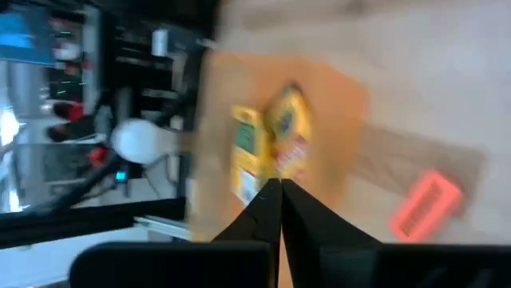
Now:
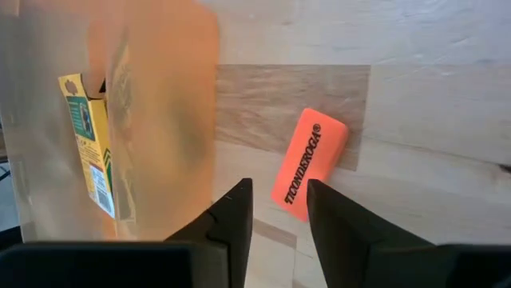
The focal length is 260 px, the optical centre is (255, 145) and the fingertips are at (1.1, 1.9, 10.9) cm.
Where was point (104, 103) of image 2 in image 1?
[268, 133]
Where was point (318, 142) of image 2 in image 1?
[434, 196]
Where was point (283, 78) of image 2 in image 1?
[413, 143]
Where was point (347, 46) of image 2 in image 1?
[469, 133]
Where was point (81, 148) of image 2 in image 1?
[236, 155]
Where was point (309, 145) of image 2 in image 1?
[425, 196]
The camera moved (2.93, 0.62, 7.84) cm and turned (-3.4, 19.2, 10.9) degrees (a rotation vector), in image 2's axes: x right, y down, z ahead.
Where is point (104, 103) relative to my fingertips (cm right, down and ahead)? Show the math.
Same point in image 1: (268, 133)
Lens distortion: small
Without the rotation = (268, 133) rotated by (3.4, -19.2, -10.9) degrees = (175, 123)
Parallax in x = 175 - 104 = 71 px
Pixels from centre = 175 - 255 = -80 px
Depth = (focal length * move right - pixels from centre * move ahead) / parallax = (260 * 2.93 - (-80) * 7.84) / 71 = (761.8 - (-627.2)) / 71 = 1389 / 71 = 19.6 cm
Right of the camera ~ -11.6 cm
Down from the camera ~ -3.2 cm
Offset = (right, down, depth) - fingertips = (-11.6, -3.2, 19.6) - (1.1, 1.9, 10.9) = (-12.7, -5.1, 8.7) cm
Between the fingers? no
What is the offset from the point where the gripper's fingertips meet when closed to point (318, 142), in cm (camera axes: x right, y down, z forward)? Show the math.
Same point in image 1: (434, 196)
Lens distortion: small, but the point shifts too little to triangulate reliably
Depth by eye ~ 11.4 cm
Right of the camera = (x - centre x) * depth / focal length = (318 - 255) * 11.4 / 260 = 2.8 cm
Down from the camera = (y - centre y) * depth / focal length = (142 - 145) * 11.4 / 260 = -0.1 cm
Offset = (right, down, depth) - fingertips = (2.8, -0.1, 11.4) - (1.1, 1.9, 10.9) = (1.7, -2.0, 0.5) cm
Between the fingers? maybe
